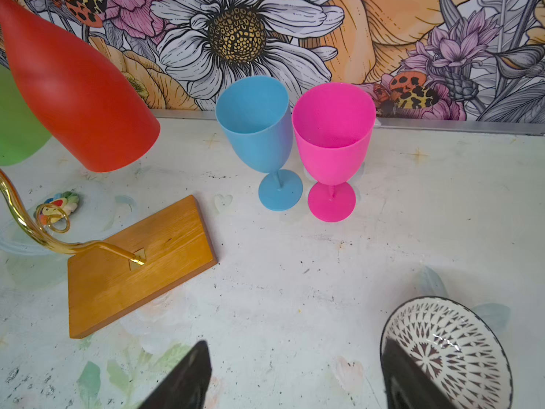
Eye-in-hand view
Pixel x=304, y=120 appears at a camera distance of 27.2 cm.
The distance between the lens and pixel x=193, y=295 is 36.4 cm.
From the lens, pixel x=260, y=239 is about 38.0 cm away.
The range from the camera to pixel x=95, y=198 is 49.4 cm.
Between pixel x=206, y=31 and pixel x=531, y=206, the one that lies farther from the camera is pixel x=206, y=31.
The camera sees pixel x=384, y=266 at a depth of 32.0 cm.
